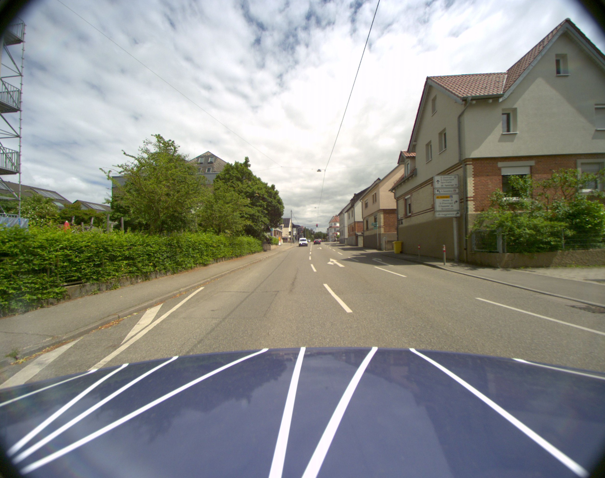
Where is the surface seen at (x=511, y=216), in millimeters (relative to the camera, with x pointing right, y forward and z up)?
(9535, 9751, 1120)

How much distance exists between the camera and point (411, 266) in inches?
430

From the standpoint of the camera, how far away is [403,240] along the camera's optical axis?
1854cm

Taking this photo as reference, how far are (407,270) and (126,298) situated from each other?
10520 millimetres

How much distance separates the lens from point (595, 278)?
6893 mm

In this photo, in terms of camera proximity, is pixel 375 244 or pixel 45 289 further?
pixel 375 244

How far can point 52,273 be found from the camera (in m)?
4.99

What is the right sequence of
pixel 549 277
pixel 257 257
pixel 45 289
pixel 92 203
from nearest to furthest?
pixel 45 289 → pixel 549 277 → pixel 257 257 → pixel 92 203

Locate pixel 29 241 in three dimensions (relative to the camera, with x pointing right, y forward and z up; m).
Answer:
(-6.31, 4.89, 0.00)

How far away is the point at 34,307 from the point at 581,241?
18.5 meters

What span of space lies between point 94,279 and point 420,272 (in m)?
11.6

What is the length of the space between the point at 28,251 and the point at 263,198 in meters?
20.1

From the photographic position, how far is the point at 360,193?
41317mm

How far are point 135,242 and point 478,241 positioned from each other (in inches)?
590

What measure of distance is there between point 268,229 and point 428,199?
683 inches

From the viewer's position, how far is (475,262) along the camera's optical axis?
33.9 feet

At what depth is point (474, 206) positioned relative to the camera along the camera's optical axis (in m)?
10.7

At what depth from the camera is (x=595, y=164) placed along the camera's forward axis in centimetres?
1051

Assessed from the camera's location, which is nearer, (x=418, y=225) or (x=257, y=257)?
(x=418, y=225)

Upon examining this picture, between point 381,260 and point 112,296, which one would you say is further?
point 381,260

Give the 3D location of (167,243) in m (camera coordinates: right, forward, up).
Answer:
(-5.91, 9.25, -0.08)

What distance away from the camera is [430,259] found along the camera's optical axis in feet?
42.3

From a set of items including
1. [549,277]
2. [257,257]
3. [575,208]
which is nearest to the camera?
[549,277]
